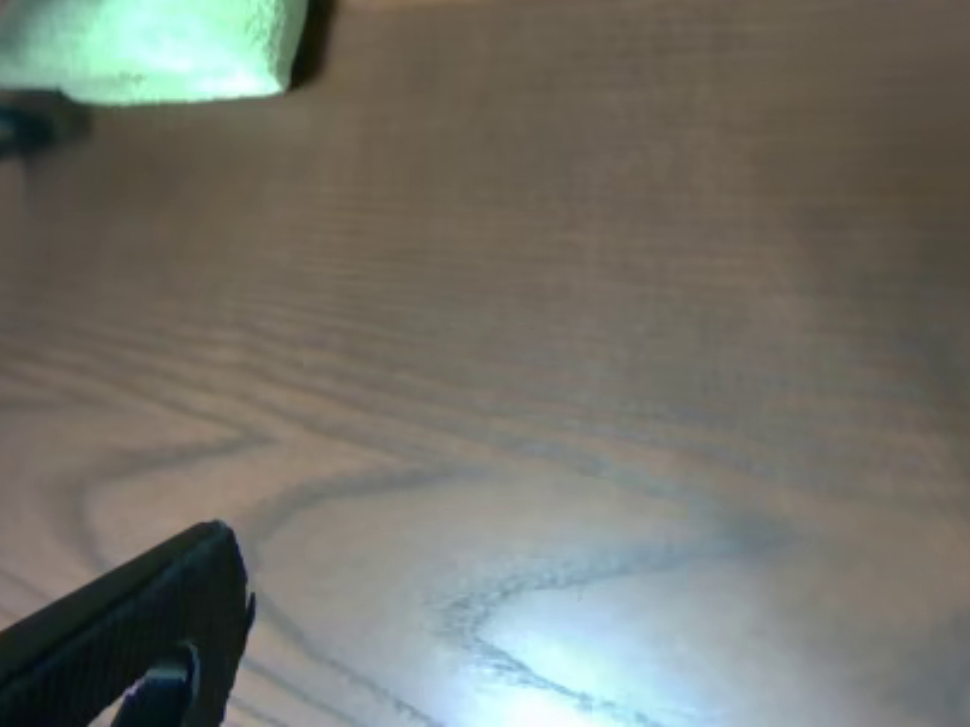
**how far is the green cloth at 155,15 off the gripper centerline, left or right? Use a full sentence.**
Lining my fingers up with the green cloth at 155,15 takes a sideways move of 188 millimeters left.

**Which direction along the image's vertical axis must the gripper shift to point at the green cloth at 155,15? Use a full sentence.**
To point right at the green cloth at 155,15, the image-frame shift for the gripper is up.

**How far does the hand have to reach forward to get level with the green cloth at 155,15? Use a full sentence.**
The axial distance from the jaws to the green cloth at 155,15 is 266 millimeters.

